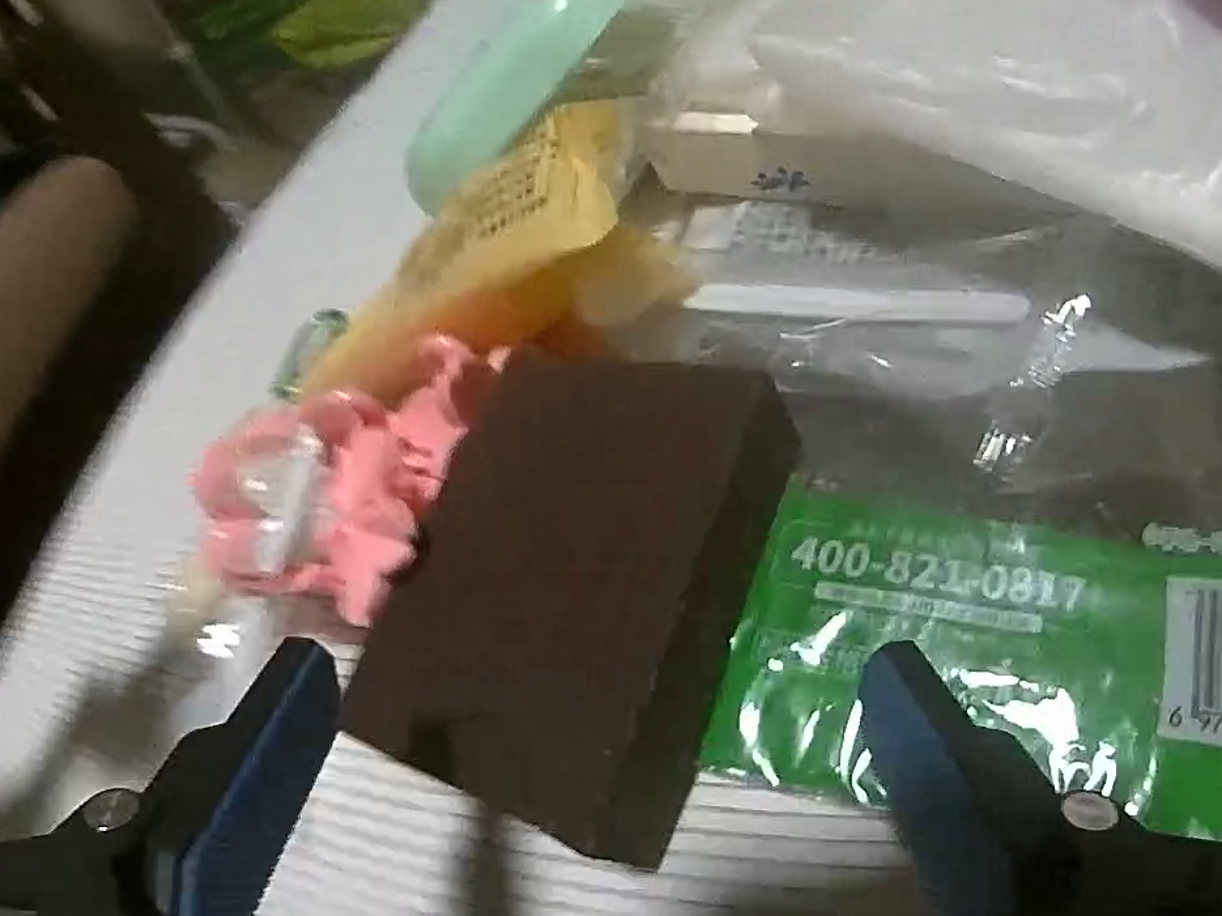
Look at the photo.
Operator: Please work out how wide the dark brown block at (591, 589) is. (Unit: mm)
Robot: Roughly 67 mm.
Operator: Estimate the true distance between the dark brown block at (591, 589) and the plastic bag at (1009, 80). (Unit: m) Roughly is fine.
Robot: About 0.14 m, straight-line.
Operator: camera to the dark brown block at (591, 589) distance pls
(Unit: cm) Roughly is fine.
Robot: 15 cm from the camera.
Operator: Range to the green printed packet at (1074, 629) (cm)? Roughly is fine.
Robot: Around 13 cm.
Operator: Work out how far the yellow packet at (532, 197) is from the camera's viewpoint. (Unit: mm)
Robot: Approximately 174 mm.
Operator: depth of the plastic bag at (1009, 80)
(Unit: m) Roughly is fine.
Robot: Maybe 0.15 m.
